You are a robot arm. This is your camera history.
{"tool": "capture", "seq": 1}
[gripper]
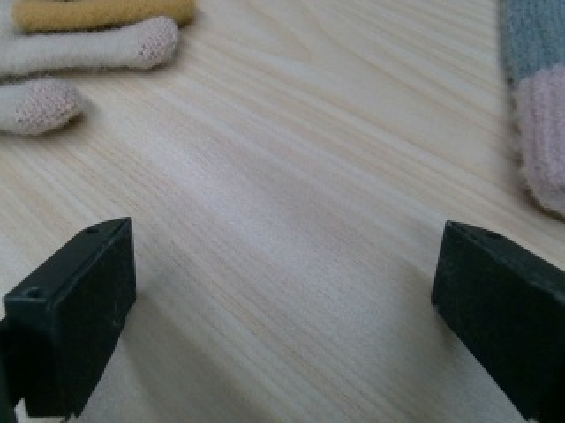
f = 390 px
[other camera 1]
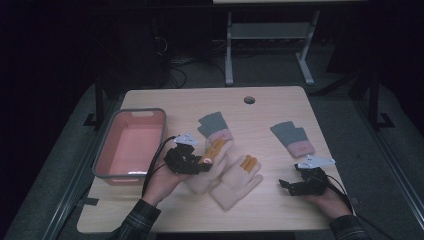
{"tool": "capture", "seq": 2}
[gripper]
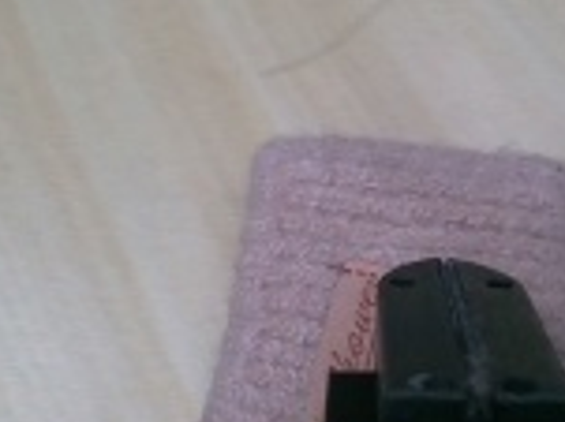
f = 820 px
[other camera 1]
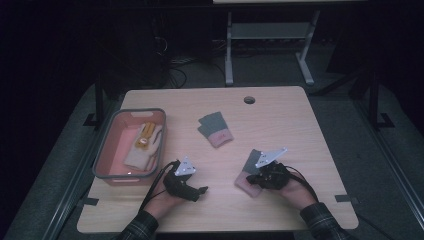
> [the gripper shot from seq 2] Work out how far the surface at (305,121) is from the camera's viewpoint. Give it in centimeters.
14.8 cm
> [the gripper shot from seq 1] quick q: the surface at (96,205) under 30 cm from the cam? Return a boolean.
True
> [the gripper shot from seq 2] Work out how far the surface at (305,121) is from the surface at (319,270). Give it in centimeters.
3.8 cm
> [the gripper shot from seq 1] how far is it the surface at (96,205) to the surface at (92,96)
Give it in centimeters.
4.7 cm
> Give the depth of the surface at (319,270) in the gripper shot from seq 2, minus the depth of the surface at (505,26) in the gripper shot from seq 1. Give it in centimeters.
-4.2 cm
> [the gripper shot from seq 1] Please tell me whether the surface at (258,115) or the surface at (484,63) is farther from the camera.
The surface at (484,63)
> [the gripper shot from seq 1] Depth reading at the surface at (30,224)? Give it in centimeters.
10.7 cm
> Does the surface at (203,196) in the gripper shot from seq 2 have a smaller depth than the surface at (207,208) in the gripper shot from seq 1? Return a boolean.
False
